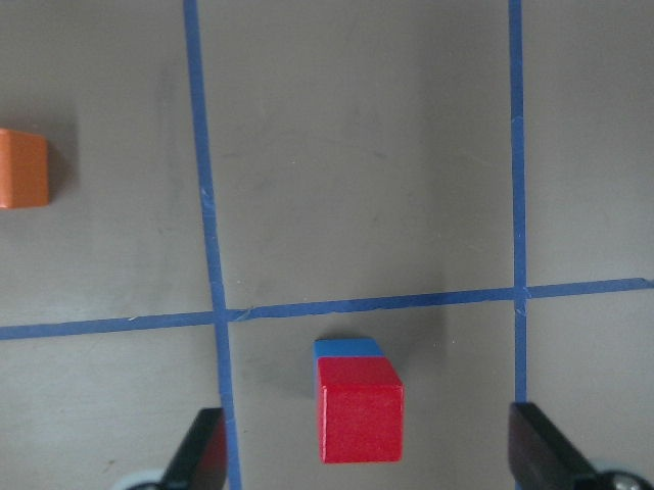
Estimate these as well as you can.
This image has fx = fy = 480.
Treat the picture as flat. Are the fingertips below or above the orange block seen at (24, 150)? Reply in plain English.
The fingertips appear below the orange block seen at (24, 150) in the picture.

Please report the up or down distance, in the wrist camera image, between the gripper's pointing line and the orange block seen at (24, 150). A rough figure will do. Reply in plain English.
0.10 meters up in the wrist view.

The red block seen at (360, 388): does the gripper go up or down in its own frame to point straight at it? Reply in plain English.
In the tool frame, the vertical direction toward the red block seen at (360, 388) is down.

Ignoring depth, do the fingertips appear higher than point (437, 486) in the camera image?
Yes.

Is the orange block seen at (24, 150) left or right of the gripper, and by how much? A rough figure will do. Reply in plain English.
Roughly 0.21 meters left for the orange block seen at (24, 150).

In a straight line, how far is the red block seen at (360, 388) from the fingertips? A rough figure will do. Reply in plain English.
0.11 meters away.

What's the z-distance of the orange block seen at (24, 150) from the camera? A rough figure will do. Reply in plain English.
I'd say 0.31 meters.

